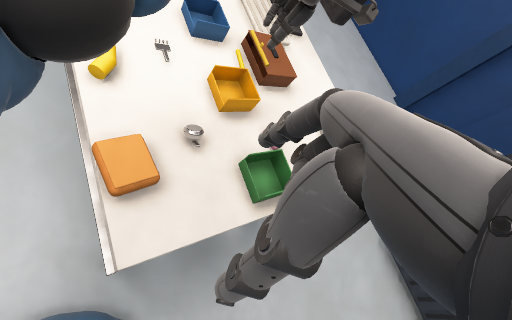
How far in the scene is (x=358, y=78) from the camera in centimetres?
302.9

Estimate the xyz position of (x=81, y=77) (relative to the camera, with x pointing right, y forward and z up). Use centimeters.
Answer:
(-32.9, 46.3, 15.5)

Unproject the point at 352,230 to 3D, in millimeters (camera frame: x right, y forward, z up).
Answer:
(35, 88, -25)

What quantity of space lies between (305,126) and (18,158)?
49.14 inches

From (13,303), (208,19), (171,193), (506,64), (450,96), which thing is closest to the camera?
(171,193)

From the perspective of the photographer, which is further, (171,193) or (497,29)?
(497,29)

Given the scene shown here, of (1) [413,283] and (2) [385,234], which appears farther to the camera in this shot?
(1) [413,283]

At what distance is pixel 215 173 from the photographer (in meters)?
0.531

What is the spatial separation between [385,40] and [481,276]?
426.2 centimetres

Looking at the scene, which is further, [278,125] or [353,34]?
[353,34]

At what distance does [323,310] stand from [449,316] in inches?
35.28

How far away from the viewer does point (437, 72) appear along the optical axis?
116.36 inches

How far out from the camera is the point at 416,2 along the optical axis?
124.24 inches

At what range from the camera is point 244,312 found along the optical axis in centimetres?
116.4

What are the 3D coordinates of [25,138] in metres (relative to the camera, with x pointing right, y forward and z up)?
(-0.932, 0.993, 0.087)

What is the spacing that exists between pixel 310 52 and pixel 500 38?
285.1 cm

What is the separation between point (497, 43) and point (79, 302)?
3.928 meters

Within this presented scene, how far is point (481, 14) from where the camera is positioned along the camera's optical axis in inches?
106.71

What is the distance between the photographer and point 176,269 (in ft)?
3.564

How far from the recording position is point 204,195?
0.496m

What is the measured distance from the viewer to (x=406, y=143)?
0.069m

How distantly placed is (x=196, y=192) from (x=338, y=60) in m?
2.963

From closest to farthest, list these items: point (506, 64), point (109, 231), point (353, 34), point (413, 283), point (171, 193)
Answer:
point (109, 231)
point (171, 193)
point (413, 283)
point (506, 64)
point (353, 34)
